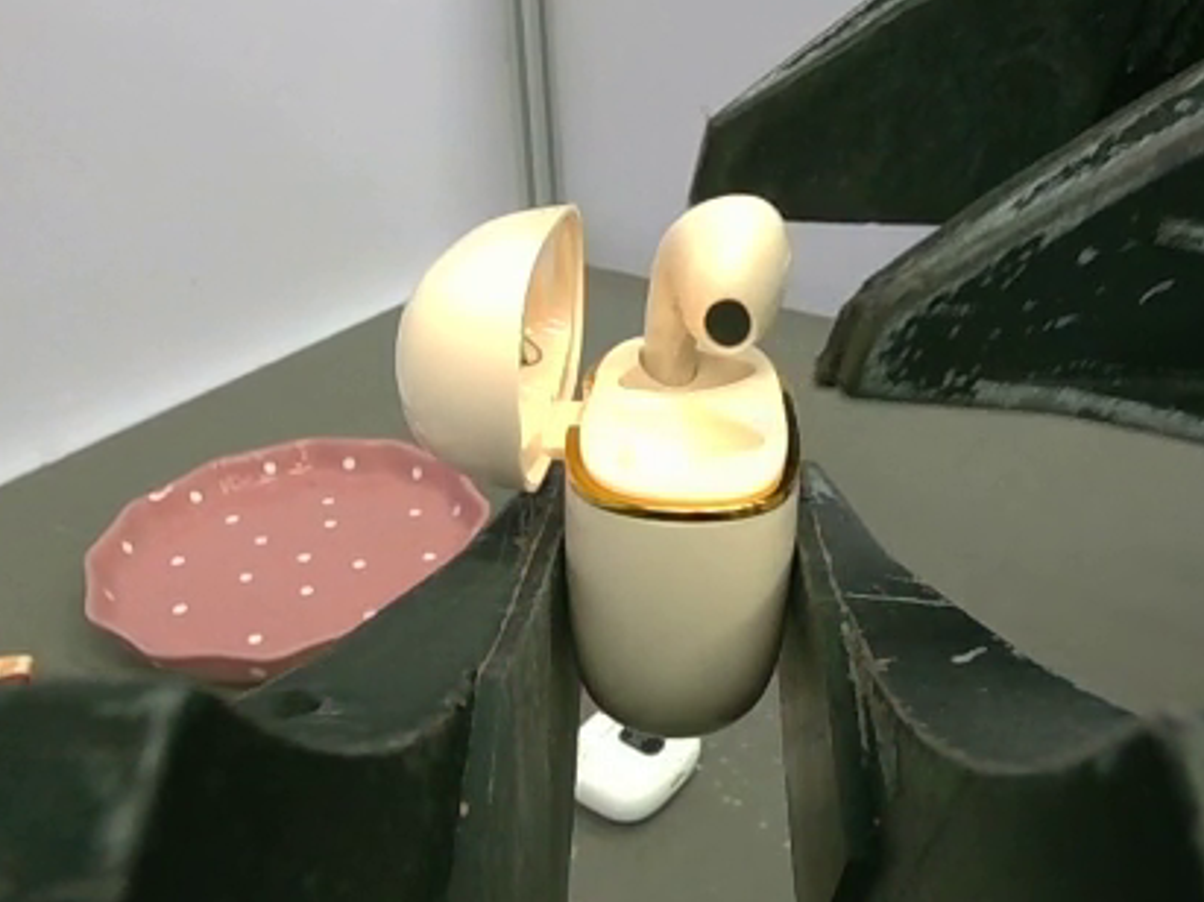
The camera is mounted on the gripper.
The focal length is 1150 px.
Input: Horizontal direction for moving the pink dotted plate at (244, 566) to the earbud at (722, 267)? (left/right)
[A] left
[B] right
Output: [B]
Input: The earbud doesn't move, so does the pink dotted plate at (244, 566) have to travel farther from the camera or closer to the camera to get to it?
[A] closer
[B] farther
Output: [A]
Input: Hey, can you tell me if the earbud is narrower than 27 mm?
[A] Yes
[B] No
Output: [A]
